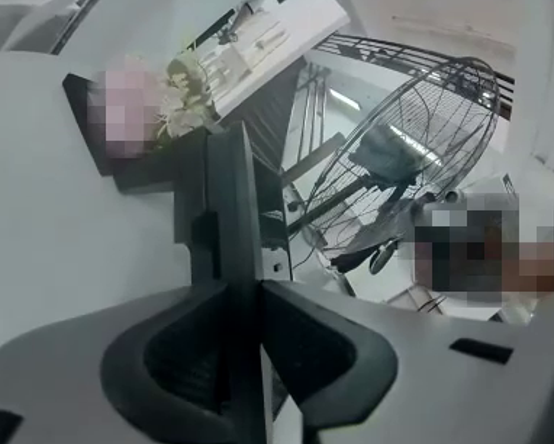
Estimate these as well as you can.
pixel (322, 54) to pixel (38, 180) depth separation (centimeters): 377.1
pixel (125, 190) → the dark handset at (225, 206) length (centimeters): 9.9
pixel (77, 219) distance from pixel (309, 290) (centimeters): 14.0
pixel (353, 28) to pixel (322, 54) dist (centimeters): 97.5
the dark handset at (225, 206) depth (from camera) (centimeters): 10.7
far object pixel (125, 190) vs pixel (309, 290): pixel (125, 190)
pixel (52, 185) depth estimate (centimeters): 9.4
